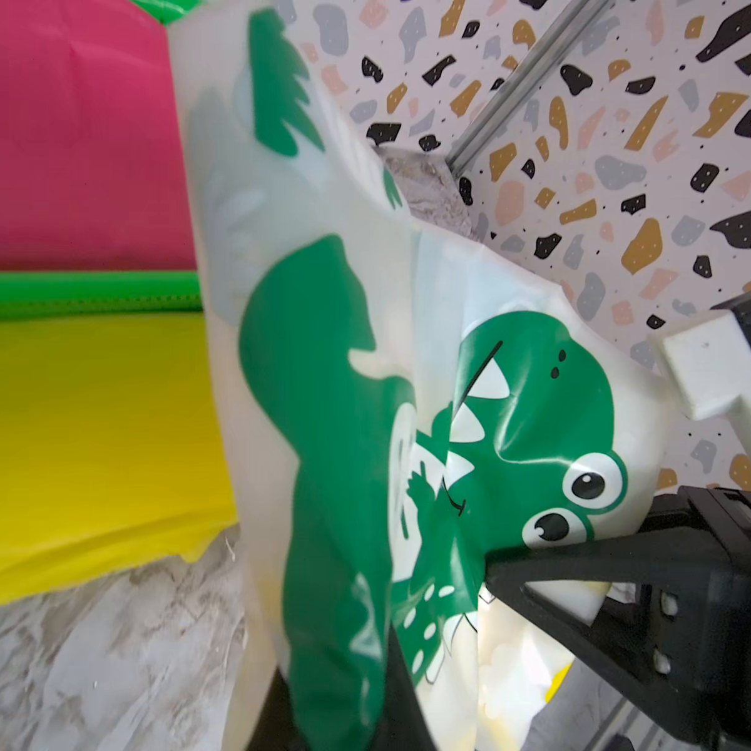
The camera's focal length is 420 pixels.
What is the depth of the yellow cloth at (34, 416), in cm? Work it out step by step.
Actual size ≈ 16.6 cm
Edges: (18, 322), (64, 587)
Size in the image = sqrt((64 - 18)^2 + (587 - 322)^2) = 269 px
Depth = focal length * actual size / size in the image = 420 * 16.6 / 269 = 25.9 cm
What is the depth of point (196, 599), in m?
0.30
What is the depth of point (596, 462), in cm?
15.6
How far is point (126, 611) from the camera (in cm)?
28.2
